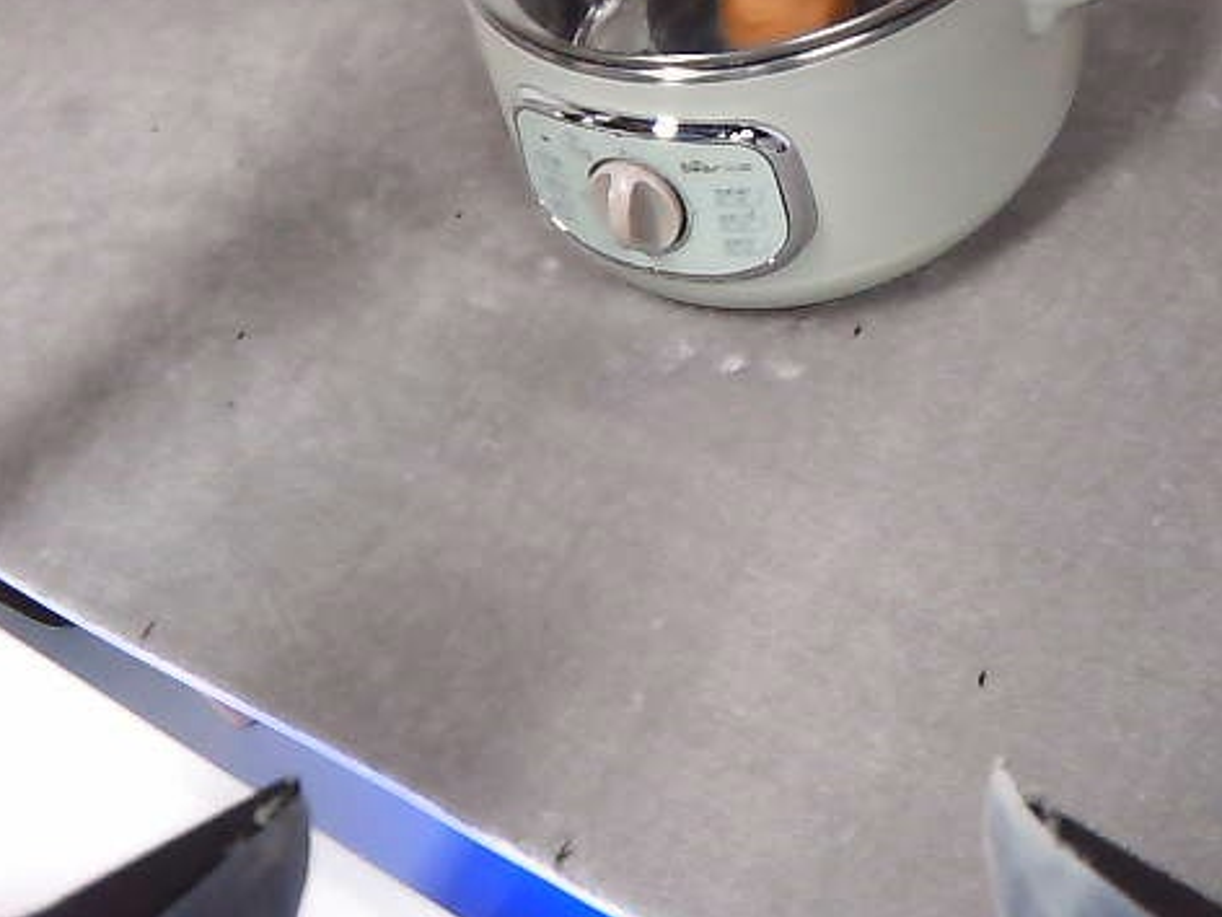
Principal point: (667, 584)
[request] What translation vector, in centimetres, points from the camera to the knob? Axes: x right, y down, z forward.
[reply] [-0.9, -13.7, 43.2]
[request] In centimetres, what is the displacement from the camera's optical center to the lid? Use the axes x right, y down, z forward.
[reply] [-1.4, -26.3, 54.6]
